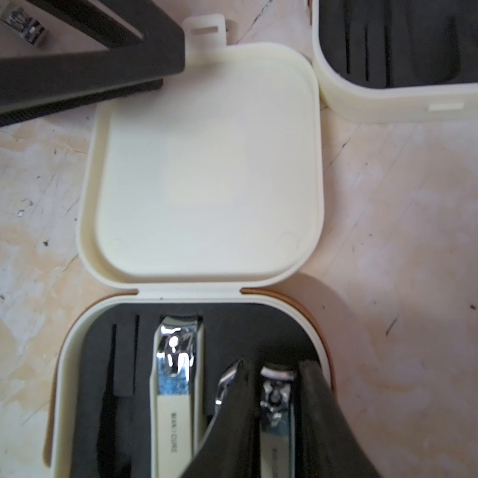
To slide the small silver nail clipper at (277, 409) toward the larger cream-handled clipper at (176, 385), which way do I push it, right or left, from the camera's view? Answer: left
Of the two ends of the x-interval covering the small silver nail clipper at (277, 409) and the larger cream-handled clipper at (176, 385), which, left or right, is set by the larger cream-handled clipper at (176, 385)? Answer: left
